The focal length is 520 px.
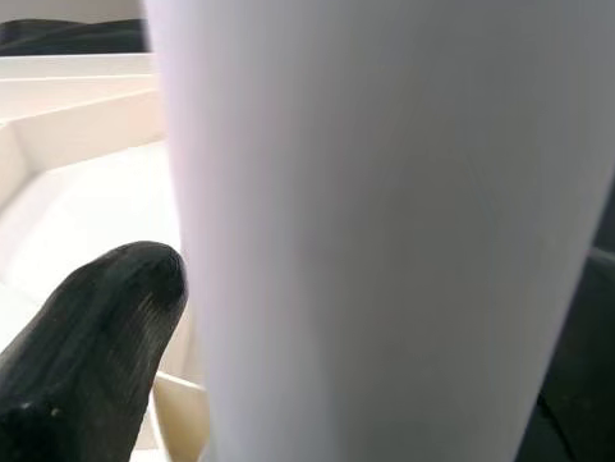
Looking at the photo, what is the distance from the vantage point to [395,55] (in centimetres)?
3.9

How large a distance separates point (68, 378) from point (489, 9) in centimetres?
5.7

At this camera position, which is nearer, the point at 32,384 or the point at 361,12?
the point at 361,12

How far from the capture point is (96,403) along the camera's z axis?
6.3 cm

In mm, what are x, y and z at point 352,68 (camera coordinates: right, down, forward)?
(3, -13, 40)

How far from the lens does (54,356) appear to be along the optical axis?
0.200 feet

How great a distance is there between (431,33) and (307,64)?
0.033 ft

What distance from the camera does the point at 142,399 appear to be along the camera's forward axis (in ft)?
0.24

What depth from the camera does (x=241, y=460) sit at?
7.1 cm

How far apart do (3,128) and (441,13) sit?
283mm

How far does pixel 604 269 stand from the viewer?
0.250 ft

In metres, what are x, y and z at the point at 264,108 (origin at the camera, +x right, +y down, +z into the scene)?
(-0.004, -0.011, 0.045)

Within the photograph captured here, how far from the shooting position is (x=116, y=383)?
0.07 m

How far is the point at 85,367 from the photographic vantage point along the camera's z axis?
0.203 feet

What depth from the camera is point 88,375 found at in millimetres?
62

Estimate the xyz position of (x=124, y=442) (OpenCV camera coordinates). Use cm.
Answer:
(-2.4, 2.8, 6.9)

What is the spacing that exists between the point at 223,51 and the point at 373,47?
0.01 meters
